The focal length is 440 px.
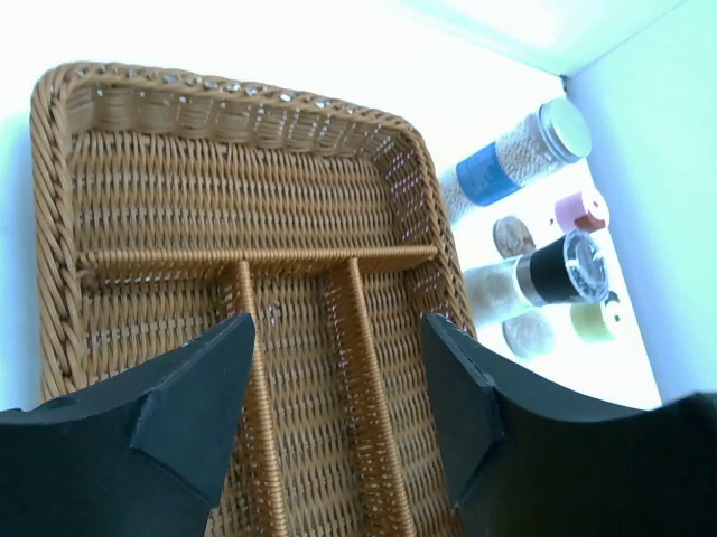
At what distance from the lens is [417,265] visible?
15.41 inches

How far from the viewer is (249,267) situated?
27.7cm

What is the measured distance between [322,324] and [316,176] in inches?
5.19

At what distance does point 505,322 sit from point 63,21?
0.474m

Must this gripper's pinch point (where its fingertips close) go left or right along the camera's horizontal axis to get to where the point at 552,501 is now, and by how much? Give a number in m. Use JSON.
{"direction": "right", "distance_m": 0.032}

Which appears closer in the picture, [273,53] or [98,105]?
[98,105]

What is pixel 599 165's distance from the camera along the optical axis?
72.8cm

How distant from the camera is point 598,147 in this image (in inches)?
28.69

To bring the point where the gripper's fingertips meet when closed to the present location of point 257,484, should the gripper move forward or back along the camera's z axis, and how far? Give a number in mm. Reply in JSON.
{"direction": "forward", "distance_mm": 116}

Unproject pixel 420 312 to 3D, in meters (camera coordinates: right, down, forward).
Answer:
(0.063, 0.034, 0.392)

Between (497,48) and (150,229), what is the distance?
0.572 metres

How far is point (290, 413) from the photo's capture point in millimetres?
318

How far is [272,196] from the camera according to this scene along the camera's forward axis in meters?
0.357

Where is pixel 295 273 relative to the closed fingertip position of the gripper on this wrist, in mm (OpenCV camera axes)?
(-37, -17, 184)

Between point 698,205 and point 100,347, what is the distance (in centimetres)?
75.3

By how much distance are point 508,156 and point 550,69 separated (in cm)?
44.9

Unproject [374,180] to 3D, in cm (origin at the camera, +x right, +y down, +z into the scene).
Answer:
(2.3, -9.0, 41.7)

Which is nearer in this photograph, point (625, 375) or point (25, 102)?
point (25, 102)

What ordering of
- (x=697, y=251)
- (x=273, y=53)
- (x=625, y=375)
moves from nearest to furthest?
1. (x=273, y=53)
2. (x=625, y=375)
3. (x=697, y=251)

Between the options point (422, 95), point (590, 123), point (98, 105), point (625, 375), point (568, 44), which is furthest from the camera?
point (590, 123)

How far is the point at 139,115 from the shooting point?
0.294 m

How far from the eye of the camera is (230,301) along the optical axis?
29.0 centimetres

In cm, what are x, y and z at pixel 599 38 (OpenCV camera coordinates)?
(39.0, -36.9, 67.4)

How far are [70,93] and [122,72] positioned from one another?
1.34 inches

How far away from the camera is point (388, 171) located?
41.7cm

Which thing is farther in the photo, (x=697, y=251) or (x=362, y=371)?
(x=697, y=251)

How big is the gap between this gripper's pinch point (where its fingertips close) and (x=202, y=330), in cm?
18.1
